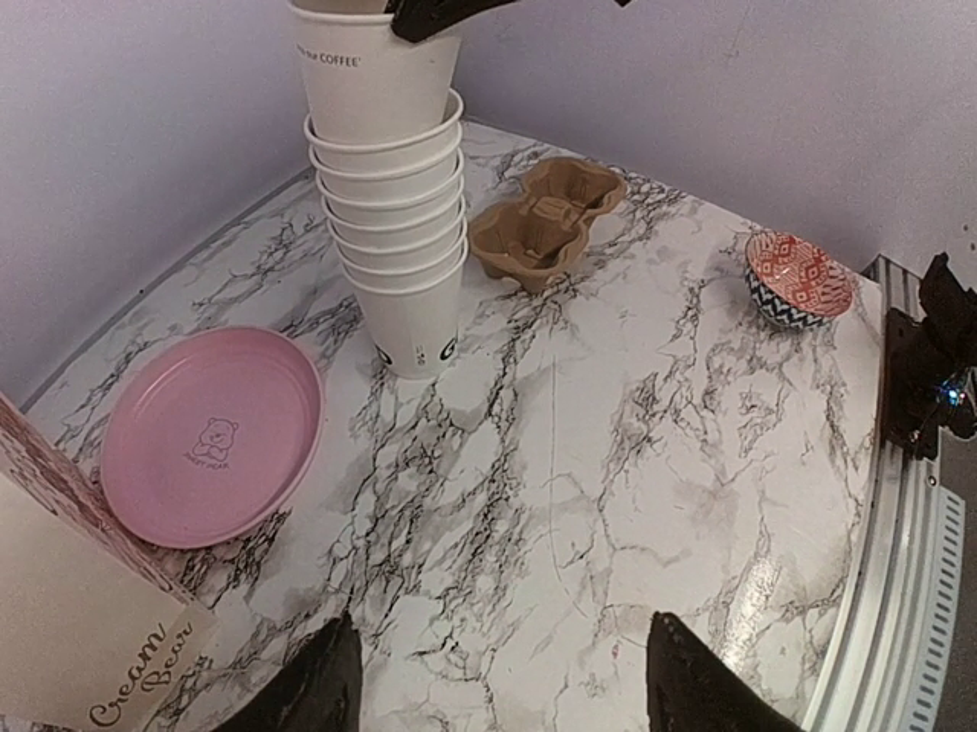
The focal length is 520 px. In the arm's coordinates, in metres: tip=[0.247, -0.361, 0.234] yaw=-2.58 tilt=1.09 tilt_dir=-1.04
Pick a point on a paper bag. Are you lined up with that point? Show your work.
Paper bag: pixel (99, 633)
Where the gripper would land, going straight down: (489, 693)
Offset right in the image ≈ -0.198 m
Offset up in the image ≈ -0.003 m
Image right, in the arm's axes = (cos(yaw), sin(yaw)) = (cos(-2.58), sin(-2.58)) = (-0.846, -0.533)
Image up, in the arm's axes = (-sin(yaw), cos(yaw)) = (0.533, -0.846)
Move = offset right × image right + offset up × image up = -0.198 × (-0.846, -0.533) + (-0.003) × (0.533, -0.846) = (0.166, 0.108) m
New position = tip + move = (0.247, -0.361) + (0.166, 0.108) = (0.413, -0.253) m
Distance to move = √(0.166² + 0.108²) = 0.198 m
Lined up (within 0.02 m)? 0.198 ≥ 0.02, so no
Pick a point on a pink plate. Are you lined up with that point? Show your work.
Pink plate: pixel (211, 438)
Where the gripper would land, going straight down: (489, 693)
Offset right in the image ≈ -0.221 m
Offset up in the image ≈ 0.171 m
Image right, in the arm's axes = (cos(yaw), sin(yaw)) = (cos(-2.58), sin(-2.58)) = (-0.846, -0.533)
Image up, in the arm's axes = (-sin(yaw), cos(yaw)) = (0.533, -0.846)
Move = offset right × image right + offset up × image up = -0.221 × (-0.846, -0.533) + 0.171 × (0.533, -0.846) = (0.278, -0.027) m
New position = tip + move = (0.247, -0.361) + (0.278, -0.027) = (0.525, -0.388) m
Distance to move = √(0.278² + (-0.027)²) = 0.279 m
Lined up (within 0.02 m)? 0.279 ≥ 0.02, so no
